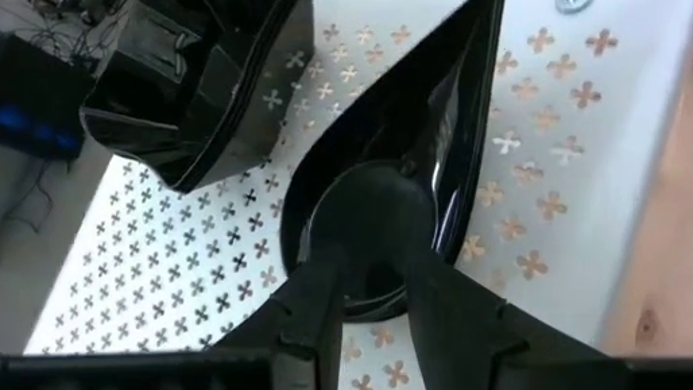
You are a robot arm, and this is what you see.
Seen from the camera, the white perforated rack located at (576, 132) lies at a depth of 0.116 metres.
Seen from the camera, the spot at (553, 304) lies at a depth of 0.106 metres.
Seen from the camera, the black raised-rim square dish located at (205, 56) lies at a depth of 0.192 metres.
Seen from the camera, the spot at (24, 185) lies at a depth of 2.295 metres.
